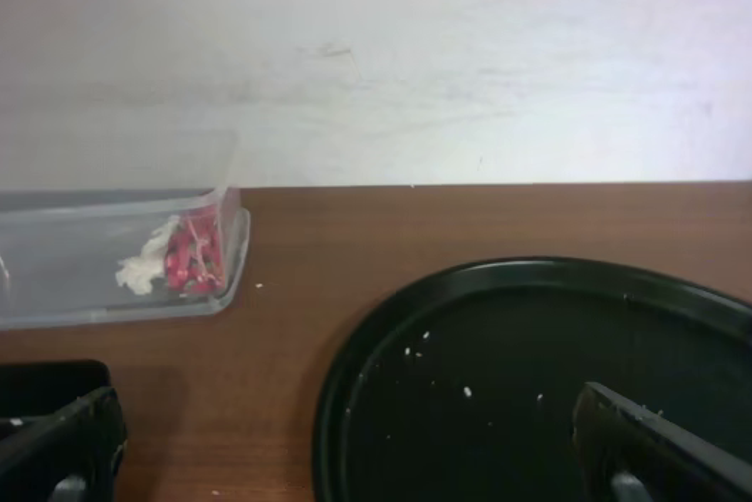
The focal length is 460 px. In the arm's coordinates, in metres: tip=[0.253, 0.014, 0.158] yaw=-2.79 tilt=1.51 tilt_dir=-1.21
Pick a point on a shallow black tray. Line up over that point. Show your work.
Shallow black tray: at (541, 324)
Going straight down, the gripper lands: below the image
Gap right in the image ≈ 0.147 m
Gap up in the image ≈ 0.225 m
Image right, in the arm's axes = (cos(yaw), sin(yaw)) = (cos(-2.79), sin(-2.79)) = (-0.939, -0.344)
Image up, in the arm's axes = (-sin(yaw), cos(yaw)) = (0.344, -0.939)
Move = gap right · image right + gap up · image up = 0.147 · (-0.939, -0.344) + 0.225 · (0.344, -0.939) = (-0.061, -0.262) m
Target = tip + move = (0.253, 0.014) + (-0.061, -0.262) = (0.192, -0.248) m
Distance to move = √((-0.061)² + (-0.262)²) = 0.269 m
Lined up before the move (within 0.02 m)? 0.269 ≥ 0.02, so no
